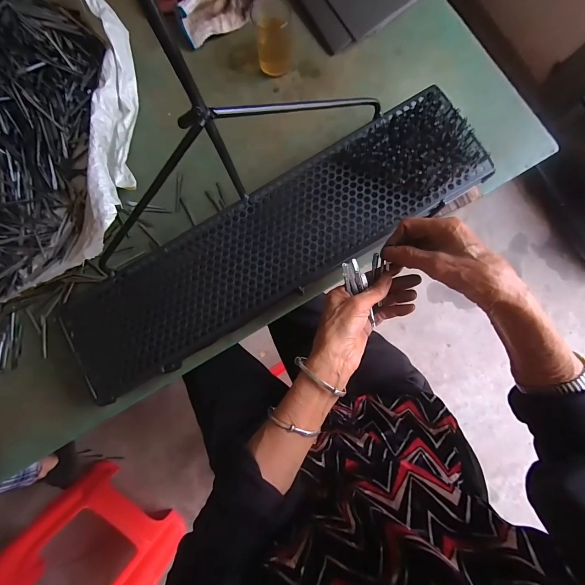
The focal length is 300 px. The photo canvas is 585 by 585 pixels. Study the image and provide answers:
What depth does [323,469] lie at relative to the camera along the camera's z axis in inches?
13.96

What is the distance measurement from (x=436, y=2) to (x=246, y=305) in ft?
1.92

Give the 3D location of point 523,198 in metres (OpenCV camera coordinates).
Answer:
(0.826, -0.335, 1.061)

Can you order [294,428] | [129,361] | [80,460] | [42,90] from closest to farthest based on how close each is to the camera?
[294,428] → [129,361] → [42,90] → [80,460]

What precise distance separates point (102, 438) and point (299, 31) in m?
1.28

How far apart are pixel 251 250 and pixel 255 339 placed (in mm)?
660

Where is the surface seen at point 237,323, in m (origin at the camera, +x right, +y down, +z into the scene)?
(-0.074, 0.042, 0.399)

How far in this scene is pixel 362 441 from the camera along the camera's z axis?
0.36 meters

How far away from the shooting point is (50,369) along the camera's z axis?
46.8cm

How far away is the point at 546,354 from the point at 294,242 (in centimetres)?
29.5

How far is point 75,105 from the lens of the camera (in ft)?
1.60

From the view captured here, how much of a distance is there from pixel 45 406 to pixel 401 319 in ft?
3.11

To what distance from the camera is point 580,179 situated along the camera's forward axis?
111.1cm

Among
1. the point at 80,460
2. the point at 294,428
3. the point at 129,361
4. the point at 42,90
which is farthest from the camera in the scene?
the point at 80,460

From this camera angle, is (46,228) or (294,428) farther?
(46,228)

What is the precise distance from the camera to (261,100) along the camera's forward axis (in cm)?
50.0

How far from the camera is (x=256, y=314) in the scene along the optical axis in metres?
0.41

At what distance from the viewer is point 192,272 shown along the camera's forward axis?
0.41 meters

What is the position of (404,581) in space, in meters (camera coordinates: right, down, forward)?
(0.074, 0.191, 0.196)

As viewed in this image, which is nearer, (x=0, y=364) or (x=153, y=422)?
(x=0, y=364)

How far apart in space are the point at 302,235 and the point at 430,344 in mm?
818

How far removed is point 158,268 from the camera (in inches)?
16.06

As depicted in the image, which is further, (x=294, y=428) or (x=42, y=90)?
(x=42, y=90)
